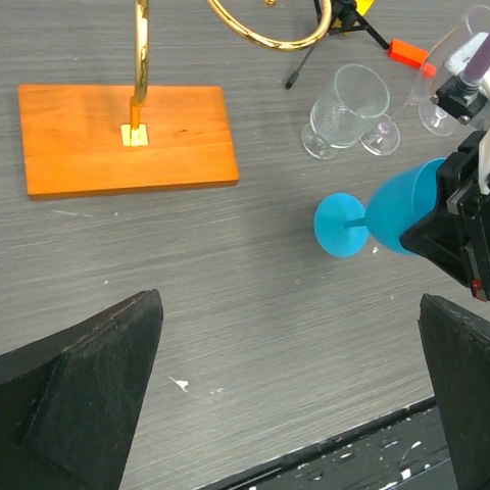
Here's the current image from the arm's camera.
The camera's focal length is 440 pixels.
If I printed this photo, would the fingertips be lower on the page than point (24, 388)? No.
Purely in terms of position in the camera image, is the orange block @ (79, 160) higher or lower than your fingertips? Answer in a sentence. In the camera image, the orange block @ (79, 160) appears higher than the fingertips.
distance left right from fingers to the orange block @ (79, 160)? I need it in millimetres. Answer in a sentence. The lateral offset of the orange block @ (79, 160) from the gripper fingertips is 216 mm left.
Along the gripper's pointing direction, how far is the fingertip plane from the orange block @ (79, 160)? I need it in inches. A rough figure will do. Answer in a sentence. The fingertips would draw even with the orange block @ (79, 160) after a forward move of 11 in.
